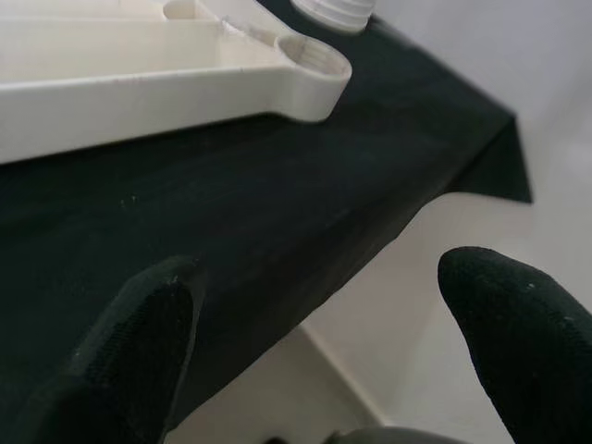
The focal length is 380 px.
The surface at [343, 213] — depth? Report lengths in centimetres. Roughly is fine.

25cm

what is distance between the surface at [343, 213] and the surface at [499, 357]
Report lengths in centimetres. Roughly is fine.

17cm

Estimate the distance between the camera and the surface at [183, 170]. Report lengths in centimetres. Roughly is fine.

21cm

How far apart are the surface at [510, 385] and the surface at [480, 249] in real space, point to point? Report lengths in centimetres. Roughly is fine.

3cm

